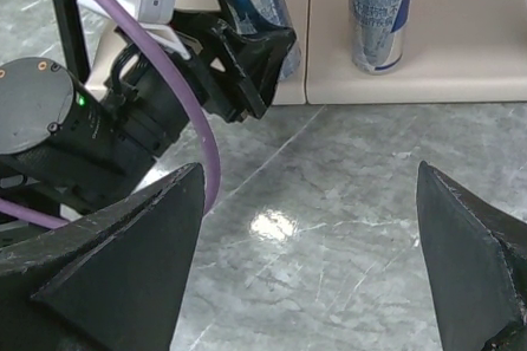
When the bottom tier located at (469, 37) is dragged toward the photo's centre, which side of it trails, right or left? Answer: right
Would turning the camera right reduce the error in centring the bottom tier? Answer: yes
